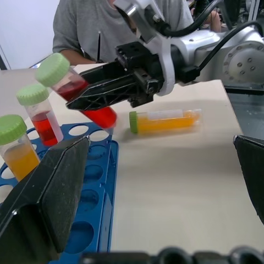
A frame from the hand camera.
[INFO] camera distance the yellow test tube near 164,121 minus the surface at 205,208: 0.12 m.
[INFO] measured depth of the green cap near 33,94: 0.26 m.
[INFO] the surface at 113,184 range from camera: 0.27 m.
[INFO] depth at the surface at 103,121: 0.28 m.
